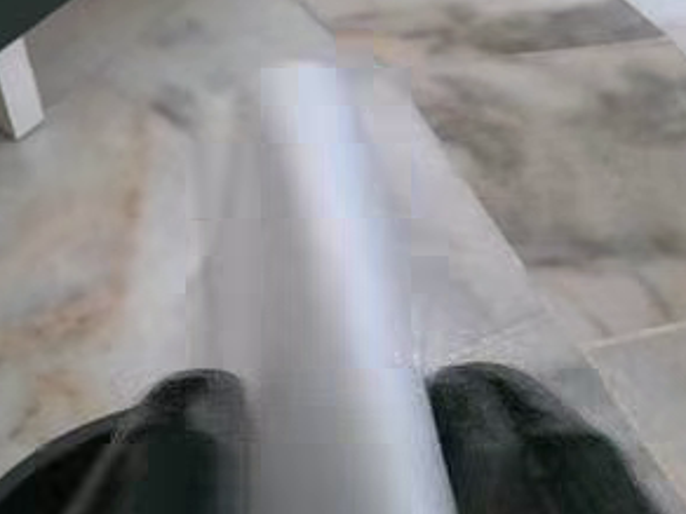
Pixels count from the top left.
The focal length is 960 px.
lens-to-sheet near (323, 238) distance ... 10.8 centimeters
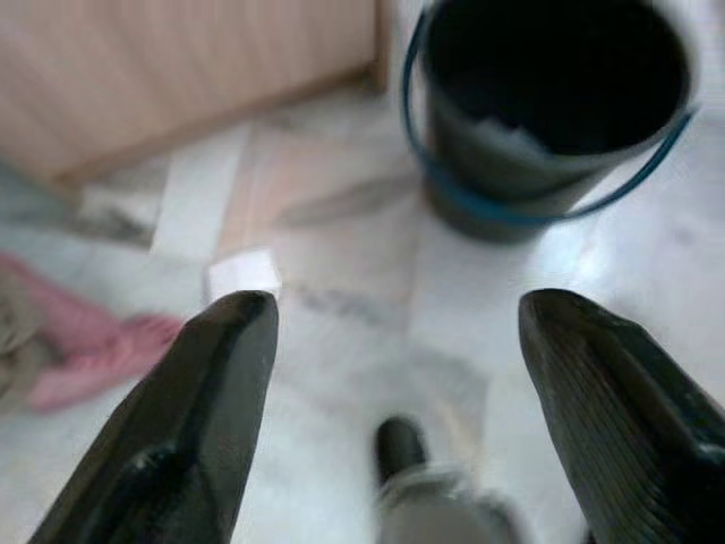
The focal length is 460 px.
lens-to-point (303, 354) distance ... 66.2 centimeters
